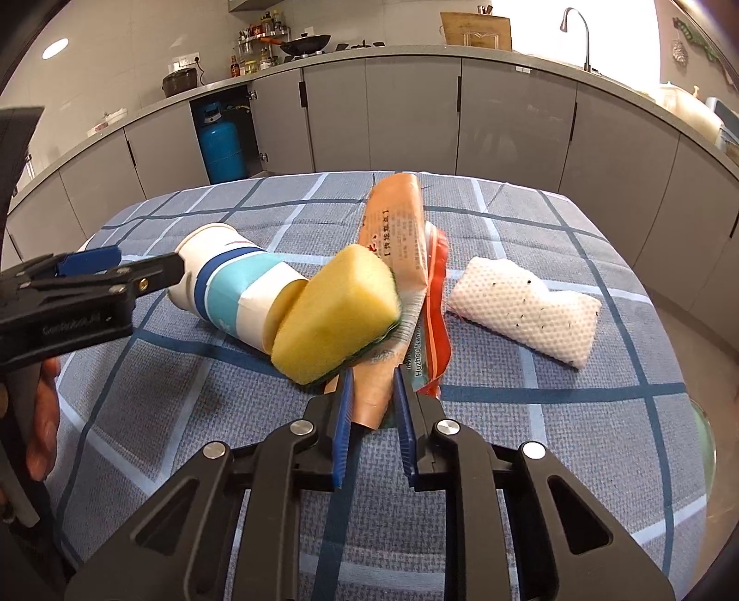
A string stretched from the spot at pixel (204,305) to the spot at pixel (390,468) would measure 5.4 inches.
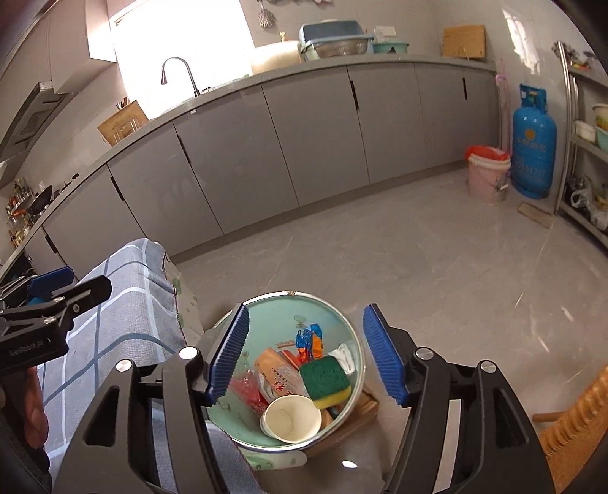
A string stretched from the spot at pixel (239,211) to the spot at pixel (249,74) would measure 28.5 inches.
